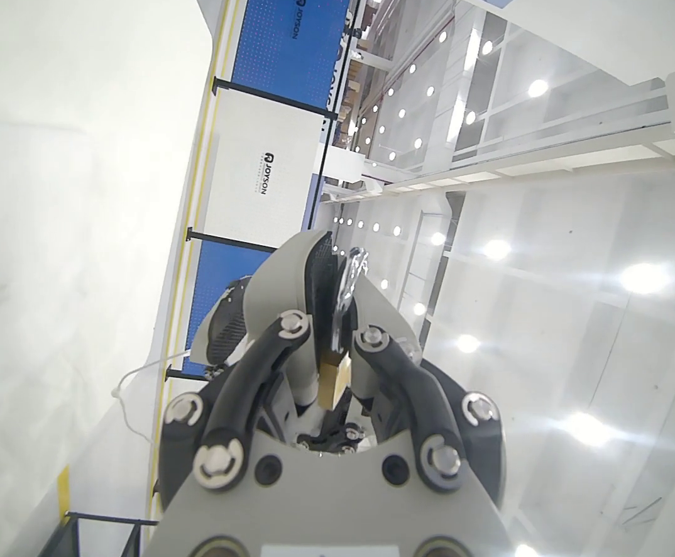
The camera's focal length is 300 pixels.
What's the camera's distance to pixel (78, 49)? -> About 0.6 ft
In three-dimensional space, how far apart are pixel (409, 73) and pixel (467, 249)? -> About 19.1 ft
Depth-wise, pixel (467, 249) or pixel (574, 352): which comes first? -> Pixel (574, 352)
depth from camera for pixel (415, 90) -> About 27.5 ft
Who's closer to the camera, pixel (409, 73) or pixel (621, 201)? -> Pixel (621, 201)
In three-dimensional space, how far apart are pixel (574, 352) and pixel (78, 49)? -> About 20.7 ft
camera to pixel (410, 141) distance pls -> About 28.7 ft
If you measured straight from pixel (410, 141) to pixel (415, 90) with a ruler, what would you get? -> About 4.8 ft
